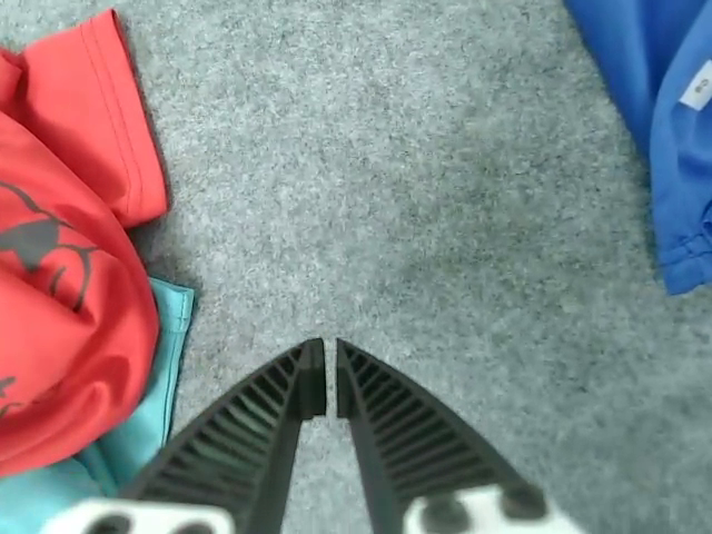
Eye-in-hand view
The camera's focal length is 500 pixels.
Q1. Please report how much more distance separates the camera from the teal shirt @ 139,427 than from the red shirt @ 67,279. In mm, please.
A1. 32

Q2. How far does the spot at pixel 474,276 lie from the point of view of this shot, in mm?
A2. 186

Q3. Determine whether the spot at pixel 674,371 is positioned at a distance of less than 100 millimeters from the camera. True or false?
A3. False.

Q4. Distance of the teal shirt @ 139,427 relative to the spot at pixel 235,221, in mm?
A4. 85

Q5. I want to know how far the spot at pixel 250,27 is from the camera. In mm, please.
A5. 201

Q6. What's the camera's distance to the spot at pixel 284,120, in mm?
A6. 197

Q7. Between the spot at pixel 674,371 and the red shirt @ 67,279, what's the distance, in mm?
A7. 209

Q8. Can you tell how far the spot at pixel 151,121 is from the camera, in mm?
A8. 202

